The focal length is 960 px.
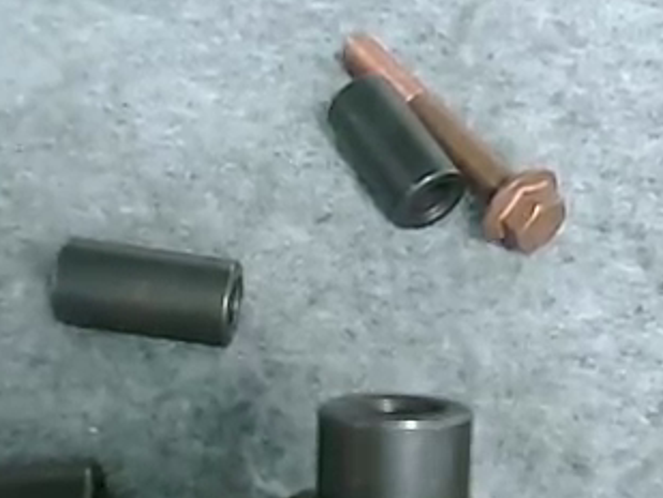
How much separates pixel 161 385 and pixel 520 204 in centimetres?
8.3

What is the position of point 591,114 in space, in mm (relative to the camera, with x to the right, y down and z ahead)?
(65, -34, 243)

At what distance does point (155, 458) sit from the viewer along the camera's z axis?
0.180 metres

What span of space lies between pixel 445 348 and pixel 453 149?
0.159 feet

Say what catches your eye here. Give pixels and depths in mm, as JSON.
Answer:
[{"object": "dark sleeve", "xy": [393, 479], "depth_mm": 113}]

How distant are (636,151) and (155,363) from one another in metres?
0.127

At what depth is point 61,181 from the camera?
0.221m

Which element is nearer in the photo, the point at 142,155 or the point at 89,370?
the point at 89,370

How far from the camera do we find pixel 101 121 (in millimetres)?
233

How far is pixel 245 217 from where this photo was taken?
0.712 feet

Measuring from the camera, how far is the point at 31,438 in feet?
0.598

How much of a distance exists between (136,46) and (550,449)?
0.463 ft

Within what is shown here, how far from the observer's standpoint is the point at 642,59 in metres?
0.258

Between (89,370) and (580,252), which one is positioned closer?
(89,370)

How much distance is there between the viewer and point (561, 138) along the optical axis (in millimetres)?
237

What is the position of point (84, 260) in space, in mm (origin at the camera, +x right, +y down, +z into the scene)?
(-46, 3, 191)

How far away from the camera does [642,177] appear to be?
23.1 cm
